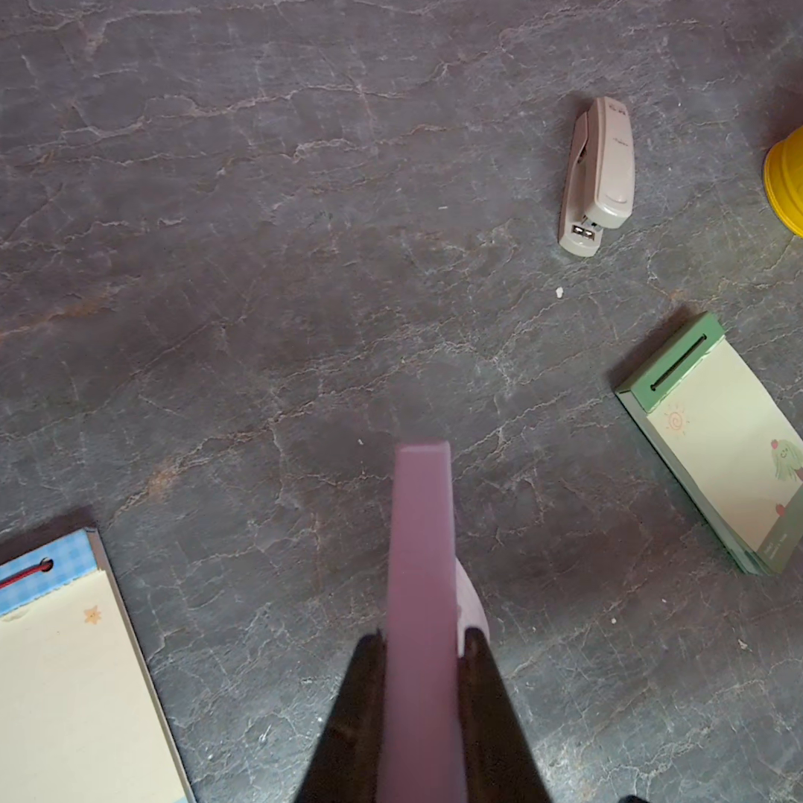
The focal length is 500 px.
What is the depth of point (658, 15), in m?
0.438
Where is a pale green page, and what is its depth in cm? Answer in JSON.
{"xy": [740, 449], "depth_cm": 34.2}
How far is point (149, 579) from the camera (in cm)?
25.7
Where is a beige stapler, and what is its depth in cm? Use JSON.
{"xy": [600, 151], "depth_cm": 33.6}
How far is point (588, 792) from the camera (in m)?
0.285
